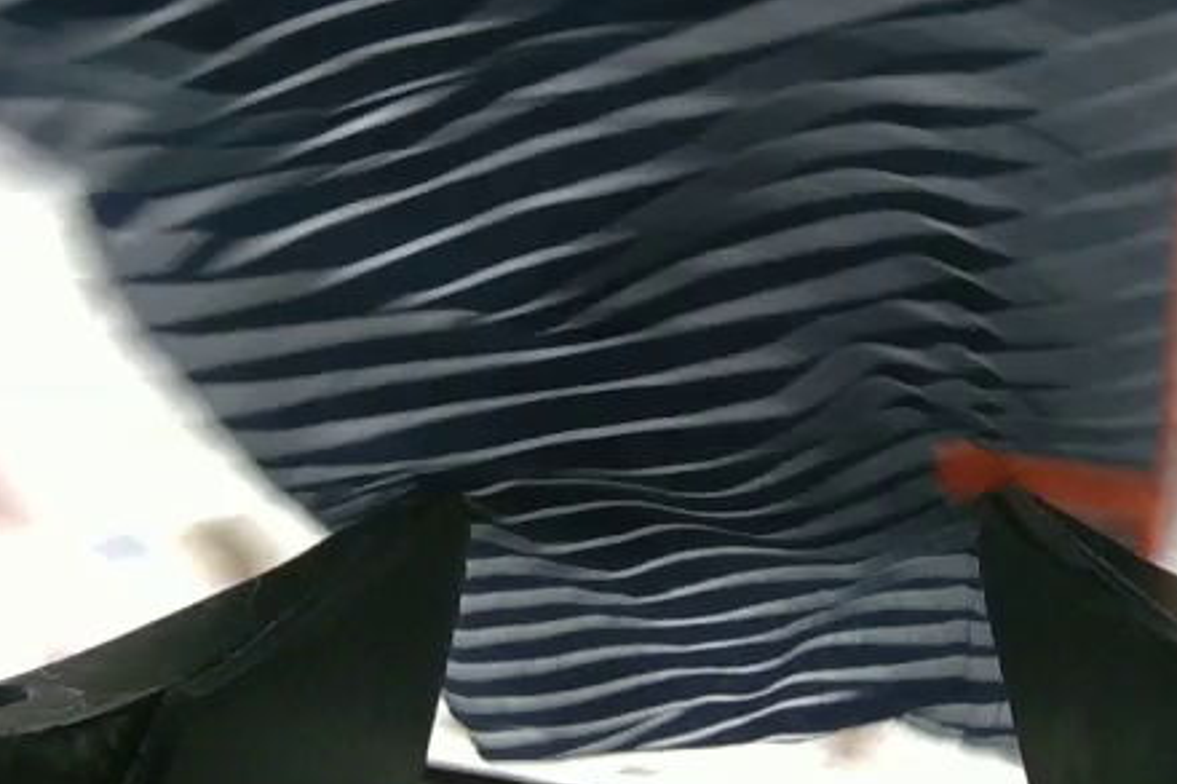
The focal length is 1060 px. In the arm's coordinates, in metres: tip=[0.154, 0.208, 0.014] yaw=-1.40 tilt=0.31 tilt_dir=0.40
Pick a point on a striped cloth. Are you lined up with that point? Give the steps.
Striped cloth: pixel (627, 129)
Spot straight below the gripper: (720, 482)
Offset right in the image ≈ -0.010 m
Offset up in the image ≈ 0.052 m
Image right, in the arm's axes = (cos(yaw), sin(yaw)) = (cos(-1.40), sin(-1.40)) = (0.170, -0.985)
Image up, in the arm's axes = (-sin(yaw), cos(yaw)) = (0.985, 0.170)
Move = offset right · image right + offset up · image up = -0.010 · (0.170, -0.985) + 0.052 · (0.985, 0.170) = (0.050, 0.019) m
New position = tip + move = (0.154, 0.208) + (0.050, 0.019) = (0.204, 0.227) m
Length of the move = √(0.050² + 0.019²) = 0.053 m
Lined up (within 0.02 m)? 0.053 ≥ 0.02, so no
